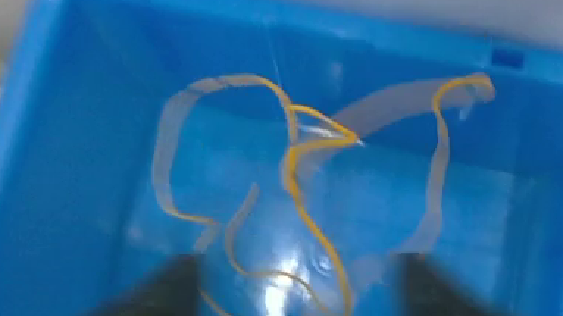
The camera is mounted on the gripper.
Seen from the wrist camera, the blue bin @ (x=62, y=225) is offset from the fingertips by 0.101 metres to the left.
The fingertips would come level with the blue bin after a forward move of 0.063 metres.
